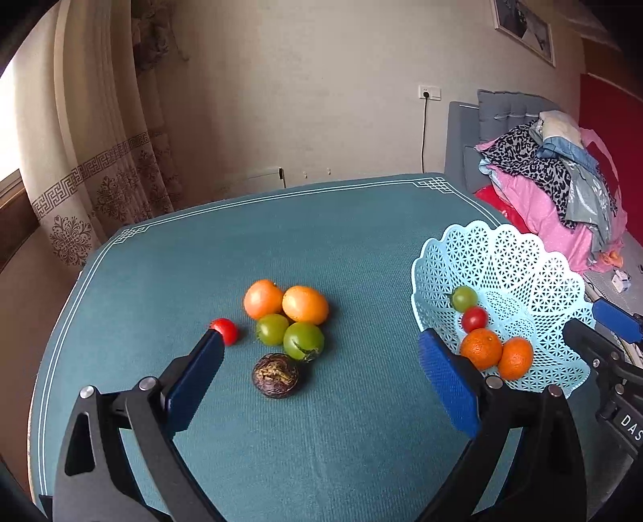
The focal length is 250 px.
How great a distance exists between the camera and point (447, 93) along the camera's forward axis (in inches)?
45.40

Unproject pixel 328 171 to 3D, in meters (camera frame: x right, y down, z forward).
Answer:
(0.058, -0.543, 1.387)

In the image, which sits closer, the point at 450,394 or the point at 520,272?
the point at 450,394

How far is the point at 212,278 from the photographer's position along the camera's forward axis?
0.290 metres

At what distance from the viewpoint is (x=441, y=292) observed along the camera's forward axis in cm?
23.2

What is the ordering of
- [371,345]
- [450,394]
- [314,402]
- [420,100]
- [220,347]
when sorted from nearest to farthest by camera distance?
[450,394] → [220,347] → [314,402] → [371,345] → [420,100]

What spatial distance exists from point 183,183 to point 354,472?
148.0cm

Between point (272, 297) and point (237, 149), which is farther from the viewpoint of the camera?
point (237, 149)

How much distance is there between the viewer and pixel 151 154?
75.8 cm

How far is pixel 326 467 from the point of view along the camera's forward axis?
0.446 feet

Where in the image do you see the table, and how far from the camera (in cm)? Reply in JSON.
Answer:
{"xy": [362, 257], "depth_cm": 30.4}

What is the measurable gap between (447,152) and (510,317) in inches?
62.67

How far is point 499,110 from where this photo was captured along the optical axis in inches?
39.71

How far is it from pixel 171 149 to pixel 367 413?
1440mm

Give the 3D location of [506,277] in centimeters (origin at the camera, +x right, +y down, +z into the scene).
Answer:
(22.4, 1.7, 23.3)

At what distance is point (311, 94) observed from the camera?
1.083 m

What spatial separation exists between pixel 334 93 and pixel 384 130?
378mm

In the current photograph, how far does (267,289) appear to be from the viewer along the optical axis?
0.734 ft
